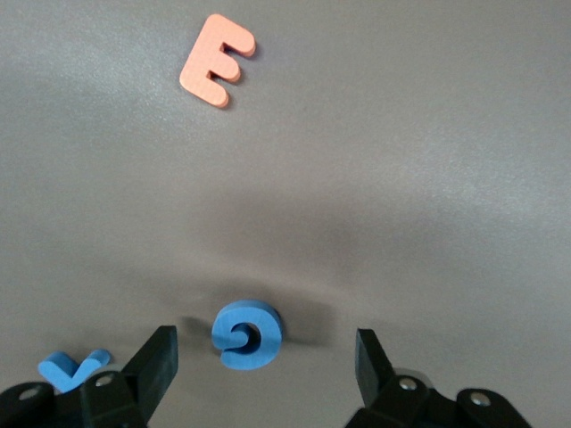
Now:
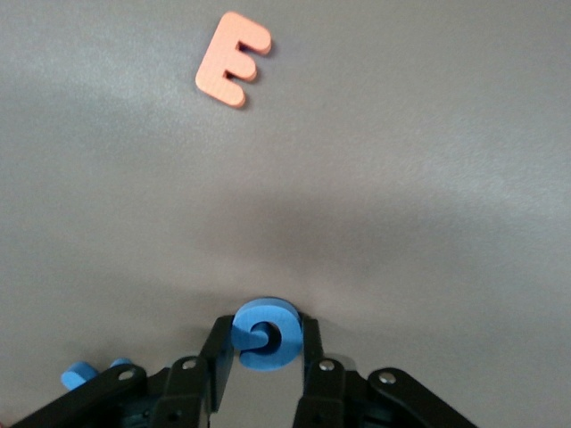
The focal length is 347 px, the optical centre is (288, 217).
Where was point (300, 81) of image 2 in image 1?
[282, 84]
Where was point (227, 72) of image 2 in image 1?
[210, 73]
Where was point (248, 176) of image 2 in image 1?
[229, 174]
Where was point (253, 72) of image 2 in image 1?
[237, 74]
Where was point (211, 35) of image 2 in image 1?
[197, 35]
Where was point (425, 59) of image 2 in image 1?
[404, 67]
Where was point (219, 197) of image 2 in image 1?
[200, 194]
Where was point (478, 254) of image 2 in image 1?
[450, 258]
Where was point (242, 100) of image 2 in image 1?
[225, 100]
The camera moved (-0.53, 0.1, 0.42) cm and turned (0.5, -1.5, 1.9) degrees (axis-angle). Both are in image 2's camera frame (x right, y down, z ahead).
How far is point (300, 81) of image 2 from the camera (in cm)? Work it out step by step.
Match in image 1: (282, 84)
Lens distortion: small
With the camera's turn undone = (282, 84) rotated by (-0.5, 1.5, -1.9) degrees = (287, 88)
Disparity in x = 287 - 300 = -13 px
Pixels from centre = 287 - 288 = -1 px
Depth = (focal length * move right - pixels from centre * move ahead) / disparity = (347 * (-0.53) - (-1) * 0.42) / (-13) = (-183.91 - (-0.42)) / (-13) = -183.49 / (-13) = 14.1 cm
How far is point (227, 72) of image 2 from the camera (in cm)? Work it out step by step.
Match in image 1: (210, 73)
Lens distortion: small
With the camera's turn undone = (210, 73) rotated by (-0.5, 1.5, -1.9) degrees = (215, 80)
Disparity in x = 215 - 227 = -12 px
Pixels from centre = 215 - 288 = -73 px
Depth = (focal length * move right - pixels from centre * move ahead) / disparity = (347 * (-0.53) - (-73) * 0.42) / (-12) = (-183.91 - (-30.66)) / (-12) = -153.25 / (-12) = 12.8 cm
